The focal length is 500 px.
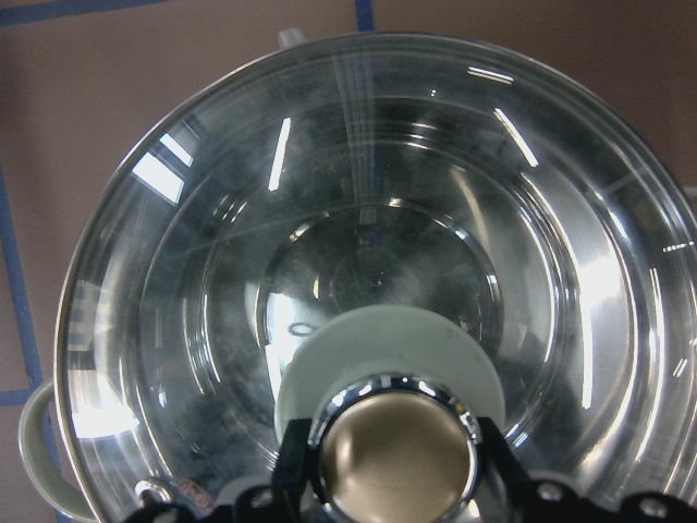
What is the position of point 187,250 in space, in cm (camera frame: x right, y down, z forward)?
(-7.3, -0.3, 22.0)

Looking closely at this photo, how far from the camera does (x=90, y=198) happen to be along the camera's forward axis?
316mm

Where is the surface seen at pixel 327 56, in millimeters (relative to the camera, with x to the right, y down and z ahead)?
(-10, -74, 184)

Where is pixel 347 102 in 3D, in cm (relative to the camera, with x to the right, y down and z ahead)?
(-0.3, -6.4, 20.8)

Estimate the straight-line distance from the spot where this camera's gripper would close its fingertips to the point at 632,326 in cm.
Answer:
11.7

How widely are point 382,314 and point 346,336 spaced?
13 mm

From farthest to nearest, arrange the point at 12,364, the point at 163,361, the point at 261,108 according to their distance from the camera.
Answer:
the point at 12,364, the point at 163,361, the point at 261,108

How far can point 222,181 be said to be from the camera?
0.214 metres

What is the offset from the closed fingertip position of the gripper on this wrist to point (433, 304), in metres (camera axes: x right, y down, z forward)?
(0.033, -0.034, 0.120)

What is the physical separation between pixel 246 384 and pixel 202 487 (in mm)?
57

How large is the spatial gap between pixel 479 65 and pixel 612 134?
0.053 m

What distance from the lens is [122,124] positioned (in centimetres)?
31.0

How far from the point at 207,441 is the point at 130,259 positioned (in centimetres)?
9.0

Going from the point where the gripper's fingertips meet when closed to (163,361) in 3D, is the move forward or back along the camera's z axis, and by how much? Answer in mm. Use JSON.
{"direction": "forward", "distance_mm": 58}

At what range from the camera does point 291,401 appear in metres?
0.152

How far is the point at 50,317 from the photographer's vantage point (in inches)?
12.84

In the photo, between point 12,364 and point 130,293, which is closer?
point 130,293

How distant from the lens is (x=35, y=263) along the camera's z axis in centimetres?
32.2

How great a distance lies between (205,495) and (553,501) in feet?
0.519

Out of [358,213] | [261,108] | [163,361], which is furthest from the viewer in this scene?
[358,213]

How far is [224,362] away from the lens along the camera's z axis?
0.253 m

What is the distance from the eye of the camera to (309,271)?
10.76 inches

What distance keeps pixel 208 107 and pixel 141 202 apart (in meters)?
0.044

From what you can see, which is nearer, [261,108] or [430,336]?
[430,336]

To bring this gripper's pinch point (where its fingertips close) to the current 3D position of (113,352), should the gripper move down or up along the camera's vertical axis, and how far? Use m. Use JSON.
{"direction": "up", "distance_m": 0.023}

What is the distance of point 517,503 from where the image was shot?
0.111 meters

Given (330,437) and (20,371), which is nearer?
(330,437)
